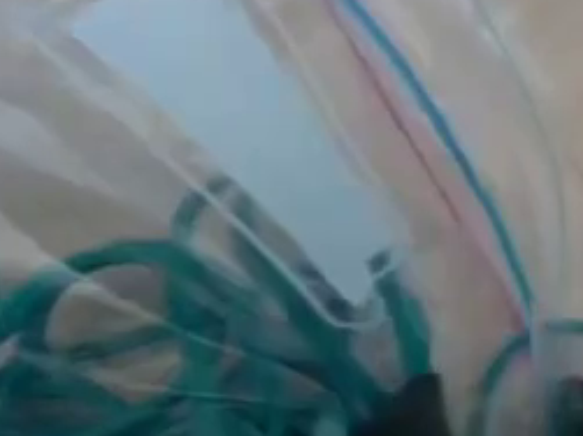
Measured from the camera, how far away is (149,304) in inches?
4.26

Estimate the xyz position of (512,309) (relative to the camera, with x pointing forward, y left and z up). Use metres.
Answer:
(0.110, -0.033, -0.014)

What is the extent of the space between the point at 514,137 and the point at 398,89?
20 millimetres

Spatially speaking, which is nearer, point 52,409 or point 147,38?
point 52,409

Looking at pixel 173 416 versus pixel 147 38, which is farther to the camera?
pixel 147 38

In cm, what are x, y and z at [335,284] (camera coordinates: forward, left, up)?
(11.0, -0.7, -1.0)

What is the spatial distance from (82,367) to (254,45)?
0.056 metres

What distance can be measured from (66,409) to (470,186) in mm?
67

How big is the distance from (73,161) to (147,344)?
0.029 metres

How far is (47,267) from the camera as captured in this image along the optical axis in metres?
0.110

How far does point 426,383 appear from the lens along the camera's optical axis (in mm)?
97

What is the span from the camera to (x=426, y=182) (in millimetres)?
116

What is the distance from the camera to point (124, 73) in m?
0.121

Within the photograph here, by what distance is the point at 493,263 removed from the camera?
11.2 cm

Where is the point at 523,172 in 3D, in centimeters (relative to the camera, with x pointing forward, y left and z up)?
(11.8, -3.8, 0.7)

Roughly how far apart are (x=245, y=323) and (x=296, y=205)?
19 millimetres

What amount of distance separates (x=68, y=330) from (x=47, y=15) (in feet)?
0.164

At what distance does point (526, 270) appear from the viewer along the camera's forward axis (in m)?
0.112

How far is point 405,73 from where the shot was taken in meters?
0.123

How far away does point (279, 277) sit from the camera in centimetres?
11.0
